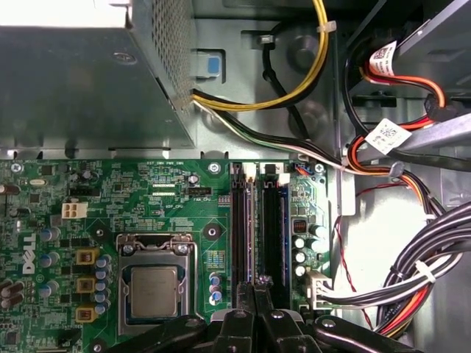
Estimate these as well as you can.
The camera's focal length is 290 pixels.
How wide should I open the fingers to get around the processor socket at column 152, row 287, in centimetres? 3.1
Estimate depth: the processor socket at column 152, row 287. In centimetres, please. 18.9
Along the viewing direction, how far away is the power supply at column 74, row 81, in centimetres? 8.8
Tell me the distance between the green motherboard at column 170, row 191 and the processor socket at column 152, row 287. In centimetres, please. 6.4
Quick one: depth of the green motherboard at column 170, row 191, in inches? 7.8
